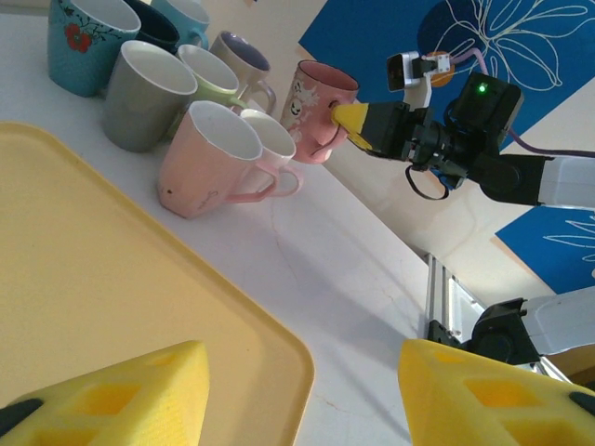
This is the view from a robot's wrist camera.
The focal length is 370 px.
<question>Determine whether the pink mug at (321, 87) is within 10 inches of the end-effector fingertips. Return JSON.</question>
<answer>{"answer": false}</answer>
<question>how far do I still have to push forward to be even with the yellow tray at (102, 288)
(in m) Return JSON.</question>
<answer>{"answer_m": 0.178}</answer>
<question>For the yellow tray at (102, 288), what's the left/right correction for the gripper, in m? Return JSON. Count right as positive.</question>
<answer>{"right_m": -0.166}</answer>
